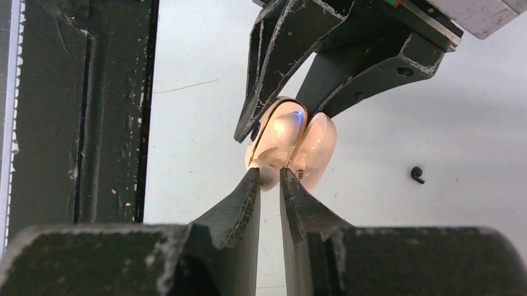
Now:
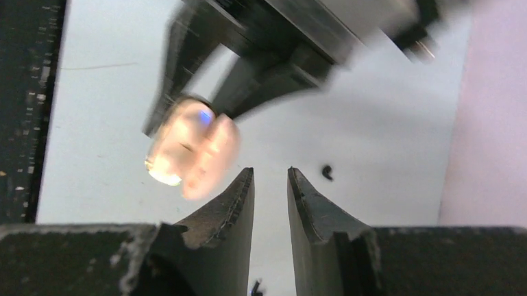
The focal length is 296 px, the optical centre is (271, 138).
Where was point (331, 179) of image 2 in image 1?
[421, 182]
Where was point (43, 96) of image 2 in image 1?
[140, 120]
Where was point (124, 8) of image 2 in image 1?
[203, 29]
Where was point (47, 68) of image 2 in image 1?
[142, 94]
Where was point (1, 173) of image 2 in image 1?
[113, 191]
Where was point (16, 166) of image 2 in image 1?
[124, 185]
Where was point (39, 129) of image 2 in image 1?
[139, 149]
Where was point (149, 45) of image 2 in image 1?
[227, 61]
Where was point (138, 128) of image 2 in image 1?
[222, 142]
